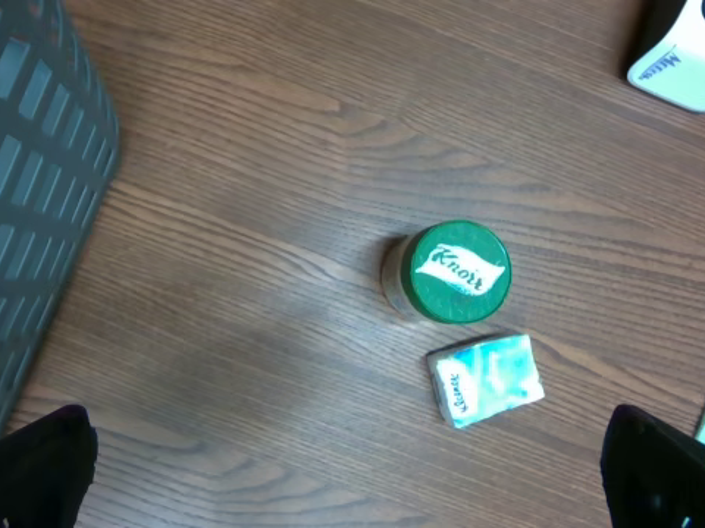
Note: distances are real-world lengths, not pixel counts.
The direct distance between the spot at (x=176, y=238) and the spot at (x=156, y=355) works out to 0.09 metres.
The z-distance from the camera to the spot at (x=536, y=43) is 0.42 metres.
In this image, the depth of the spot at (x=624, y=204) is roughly 0.42 metres.
